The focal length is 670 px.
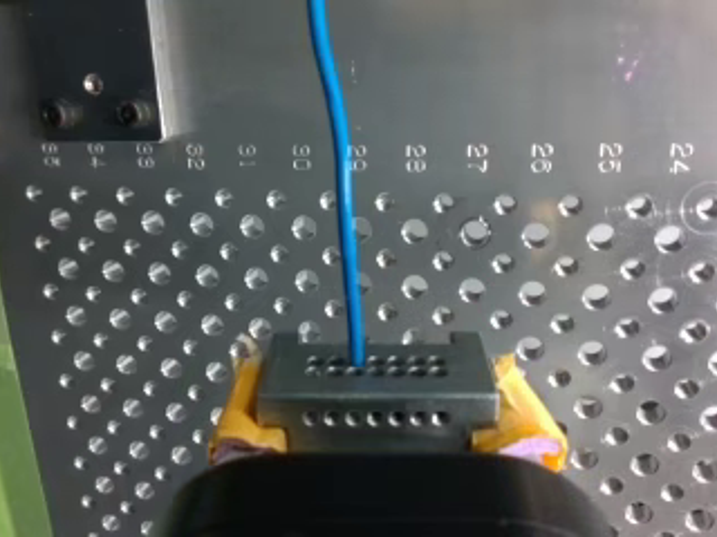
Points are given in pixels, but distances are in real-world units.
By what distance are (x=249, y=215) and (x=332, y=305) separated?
0.145ft

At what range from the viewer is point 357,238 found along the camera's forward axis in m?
0.235

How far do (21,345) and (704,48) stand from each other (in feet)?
0.908

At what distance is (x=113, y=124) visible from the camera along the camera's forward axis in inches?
9.51

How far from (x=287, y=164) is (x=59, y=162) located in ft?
0.300

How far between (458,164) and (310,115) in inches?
2.05

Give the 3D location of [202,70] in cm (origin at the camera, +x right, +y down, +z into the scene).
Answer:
(-5.3, -6.7, 23.3)

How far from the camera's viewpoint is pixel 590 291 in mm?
221

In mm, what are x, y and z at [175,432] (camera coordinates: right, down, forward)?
(-76, 69, 281)

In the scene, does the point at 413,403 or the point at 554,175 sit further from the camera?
the point at 554,175

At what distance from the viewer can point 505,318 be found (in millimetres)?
233

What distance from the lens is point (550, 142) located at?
0.691 ft

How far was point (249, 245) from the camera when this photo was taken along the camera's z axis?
24.7cm

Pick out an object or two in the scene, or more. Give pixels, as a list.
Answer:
- blue cable (350, 213)

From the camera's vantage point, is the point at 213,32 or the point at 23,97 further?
the point at 23,97

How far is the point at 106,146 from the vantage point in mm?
251

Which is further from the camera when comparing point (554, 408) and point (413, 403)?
point (554, 408)

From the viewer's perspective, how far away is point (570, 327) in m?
0.227
